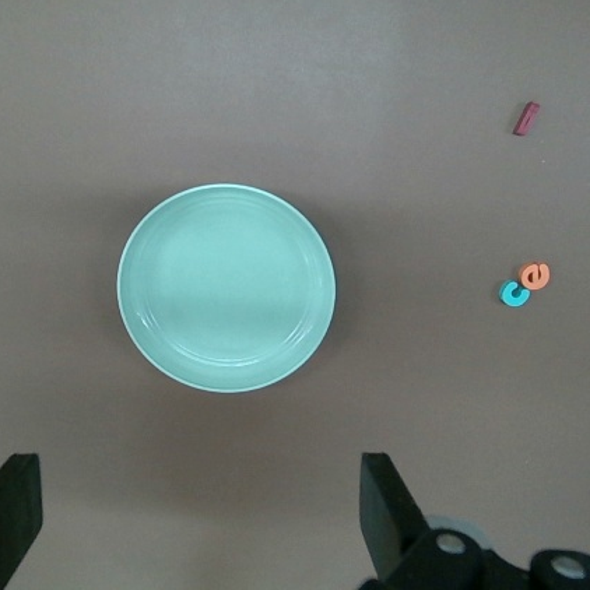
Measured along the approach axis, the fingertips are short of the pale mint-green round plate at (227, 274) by 34.7 cm.
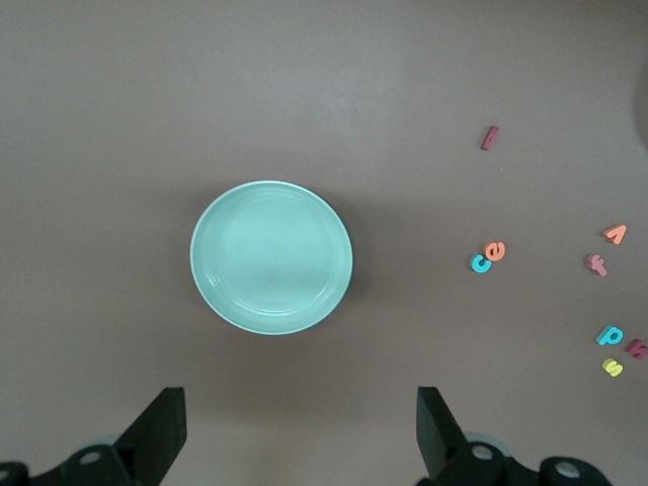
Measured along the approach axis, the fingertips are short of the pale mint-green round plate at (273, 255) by 33.9 cm.
